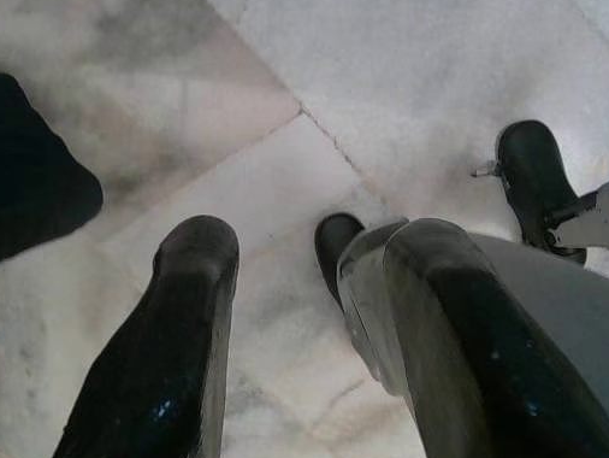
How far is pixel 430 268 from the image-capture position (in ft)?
0.27

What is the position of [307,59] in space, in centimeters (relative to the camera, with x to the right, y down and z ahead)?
(0.3, -20.3, 57.3)

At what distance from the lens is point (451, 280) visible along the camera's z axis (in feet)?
0.25

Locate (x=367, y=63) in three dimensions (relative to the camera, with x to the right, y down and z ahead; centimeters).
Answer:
(7.5, -19.9, 57.7)

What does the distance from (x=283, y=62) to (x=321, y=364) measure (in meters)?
0.38

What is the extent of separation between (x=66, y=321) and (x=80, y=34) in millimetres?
361

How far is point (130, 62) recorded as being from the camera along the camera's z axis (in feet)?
1.86

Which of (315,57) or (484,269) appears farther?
(315,57)

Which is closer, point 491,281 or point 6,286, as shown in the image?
point 491,281

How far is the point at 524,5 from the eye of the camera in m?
0.58

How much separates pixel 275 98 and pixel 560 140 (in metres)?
0.35

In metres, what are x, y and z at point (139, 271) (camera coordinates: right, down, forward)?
(-0.211, 0.054, 0.598)

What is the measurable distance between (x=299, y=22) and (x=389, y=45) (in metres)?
0.11

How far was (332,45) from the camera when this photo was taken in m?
0.57

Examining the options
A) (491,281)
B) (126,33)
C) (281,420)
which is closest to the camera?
(491,281)

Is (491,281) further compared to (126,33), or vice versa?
(126,33)

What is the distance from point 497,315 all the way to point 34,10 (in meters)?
0.66

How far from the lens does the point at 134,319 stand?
0.211ft

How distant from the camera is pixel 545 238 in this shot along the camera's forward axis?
53.7 cm

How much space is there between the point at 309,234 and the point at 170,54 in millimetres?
277

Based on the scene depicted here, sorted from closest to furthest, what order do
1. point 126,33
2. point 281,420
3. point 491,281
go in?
point 491,281 < point 126,33 < point 281,420

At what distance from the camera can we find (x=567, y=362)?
0.213 feet

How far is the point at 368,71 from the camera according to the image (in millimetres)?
578
